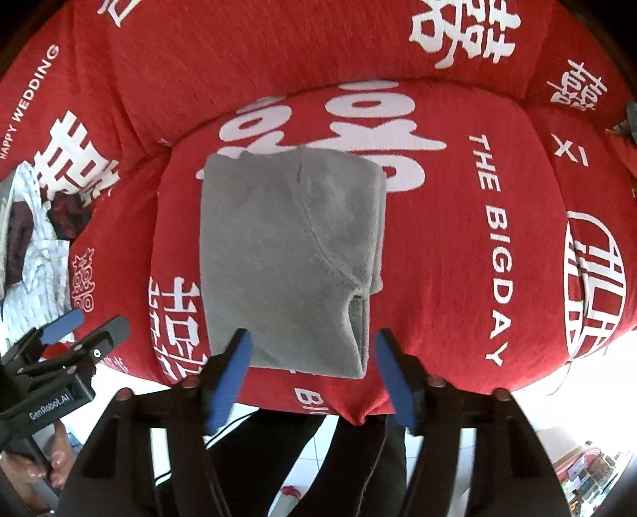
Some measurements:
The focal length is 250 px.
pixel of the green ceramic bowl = Not in frame.
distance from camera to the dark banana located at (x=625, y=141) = Not in this picture.
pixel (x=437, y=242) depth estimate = 0.26m.
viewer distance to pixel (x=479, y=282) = 0.25m.
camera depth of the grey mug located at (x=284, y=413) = Grey mug not visible.
